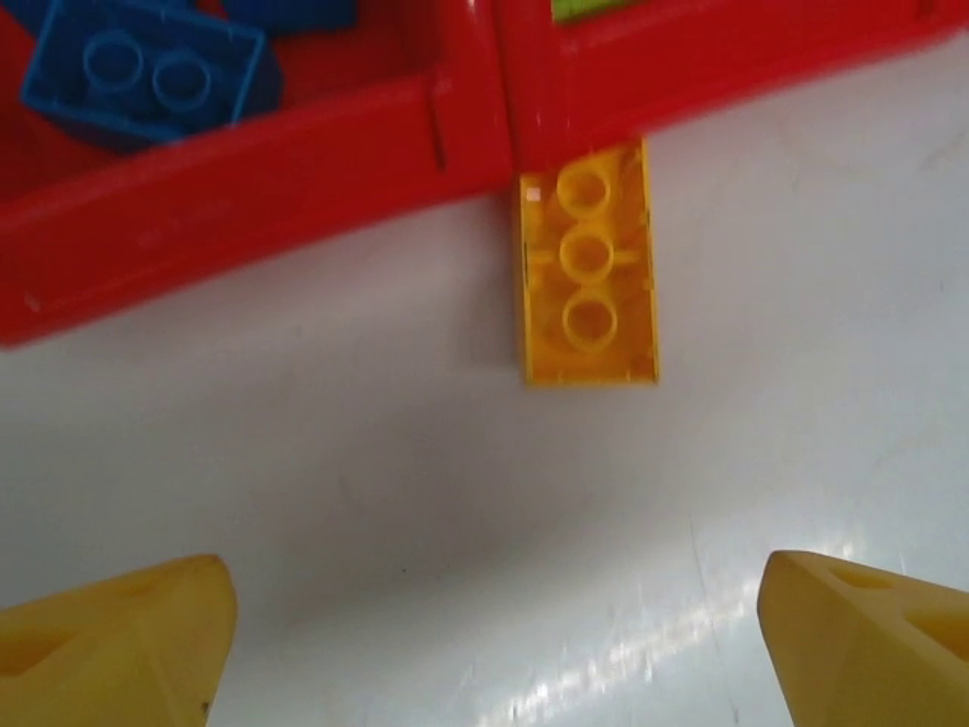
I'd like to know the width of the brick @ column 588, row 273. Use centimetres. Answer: The real-world width of the brick @ column 588, row 273 is close to 3.1 centimetres.
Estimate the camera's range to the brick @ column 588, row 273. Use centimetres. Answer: From the viewpoint of this photo, the brick @ column 588, row 273 is 14.3 centimetres away.
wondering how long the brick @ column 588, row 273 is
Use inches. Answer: Lengthwise, the brick @ column 588, row 273 comes in at around 2.2 inches.
